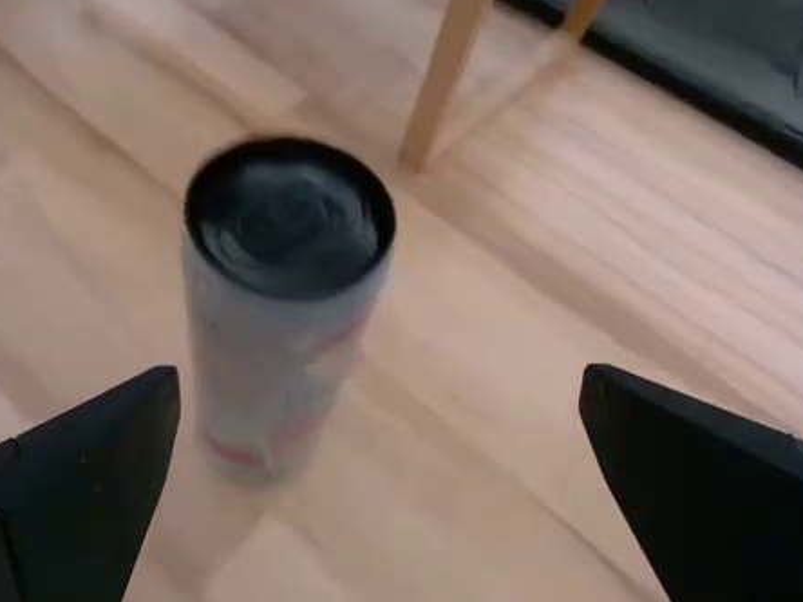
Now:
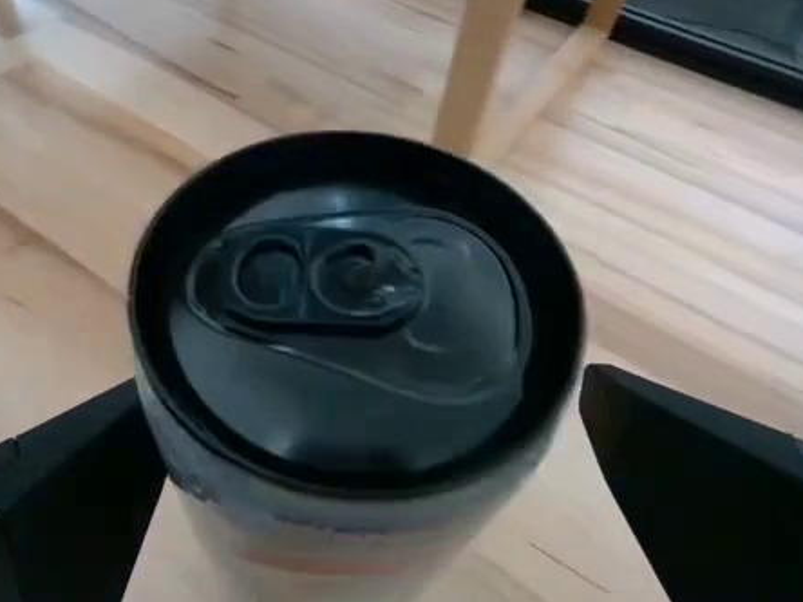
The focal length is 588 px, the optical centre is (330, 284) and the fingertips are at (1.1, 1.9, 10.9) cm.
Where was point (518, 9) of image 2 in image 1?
[490, 10]
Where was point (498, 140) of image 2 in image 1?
[471, 114]
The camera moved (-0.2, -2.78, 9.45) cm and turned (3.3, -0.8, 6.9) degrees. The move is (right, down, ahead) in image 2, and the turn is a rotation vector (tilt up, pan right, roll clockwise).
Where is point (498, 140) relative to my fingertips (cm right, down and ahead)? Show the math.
Same point in image 1: (471, 114)
Lens distortion: small
Corrected for the turn = (471, 114) rotated by (-3.3, 0.8, -6.9) degrees = (458, 134)
Parallax in x = 458 - 498 = -40 px
Pixels from centre = 458 - 330 = 128 px
Depth = (focal length × move right - pixels from centre × move ahead) / parallax = (588 × (-0.2) - 128 × 9.45) / (-40) = (-117.6 - 1209.6) / (-40) = -1327.2 / (-40) = 33.2 cm
Right of the camera = (x - centre x) × depth / focal length = (498 - 330) × 33.2 / 588 = 9.5 cm
Down from the camera = (y - centre y) × depth / focal length = (140 - 284) × 33.2 / 588 = -8.1 cm
From the fingertips = (right, down, depth) - fingertips = (9.5, -8.1, 33.2) - (1.1, 1.9, 10.9) = (8.4, -10.0, 22.3) cm
Between the fingers? no
